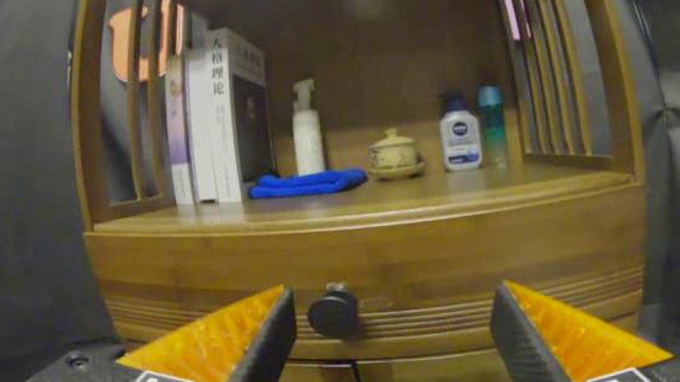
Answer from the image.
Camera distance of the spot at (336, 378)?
Maybe 0.304 meters.
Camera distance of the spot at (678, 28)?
Maybe 0.588 meters.
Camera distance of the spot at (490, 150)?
Maybe 0.584 meters.
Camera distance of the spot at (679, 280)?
Maybe 0.690 meters.
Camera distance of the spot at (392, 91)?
Maybe 0.627 meters.
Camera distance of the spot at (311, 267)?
Maybe 0.304 meters.
